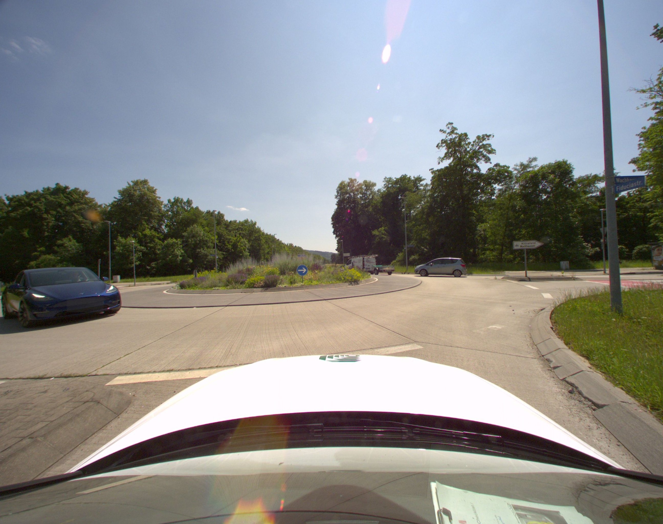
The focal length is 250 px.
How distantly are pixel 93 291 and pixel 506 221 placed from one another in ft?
127

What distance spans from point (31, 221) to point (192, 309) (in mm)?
54408

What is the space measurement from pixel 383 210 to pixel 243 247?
113 ft

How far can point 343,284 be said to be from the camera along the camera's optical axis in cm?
1341

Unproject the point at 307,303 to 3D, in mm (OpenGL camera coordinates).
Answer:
(-988, -1469, -8661)

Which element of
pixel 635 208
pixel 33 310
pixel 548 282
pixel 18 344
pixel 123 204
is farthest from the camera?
pixel 123 204

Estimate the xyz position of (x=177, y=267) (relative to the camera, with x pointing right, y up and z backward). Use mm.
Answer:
(-29236, -1276, -45857)

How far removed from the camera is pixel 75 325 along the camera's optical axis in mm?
6669

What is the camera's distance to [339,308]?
758 cm

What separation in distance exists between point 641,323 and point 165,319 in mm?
10512

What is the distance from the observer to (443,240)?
37.5 metres

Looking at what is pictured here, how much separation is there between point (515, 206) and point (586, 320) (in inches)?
1267

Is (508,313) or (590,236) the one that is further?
(590,236)

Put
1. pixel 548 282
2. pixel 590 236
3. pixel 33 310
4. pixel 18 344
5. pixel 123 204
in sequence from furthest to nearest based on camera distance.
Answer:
pixel 123 204 → pixel 590 236 → pixel 548 282 → pixel 33 310 → pixel 18 344

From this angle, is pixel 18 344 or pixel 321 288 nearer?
pixel 18 344

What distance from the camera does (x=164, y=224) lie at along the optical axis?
4742 cm

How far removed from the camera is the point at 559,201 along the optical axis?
1114 inches

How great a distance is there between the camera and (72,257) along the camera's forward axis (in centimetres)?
3876

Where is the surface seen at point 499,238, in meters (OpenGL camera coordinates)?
(23.69, 3.23, -36.03)

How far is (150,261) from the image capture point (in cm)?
4440

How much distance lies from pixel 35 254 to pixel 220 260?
28.4 metres

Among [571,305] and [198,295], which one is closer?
[571,305]

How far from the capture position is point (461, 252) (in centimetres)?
3323
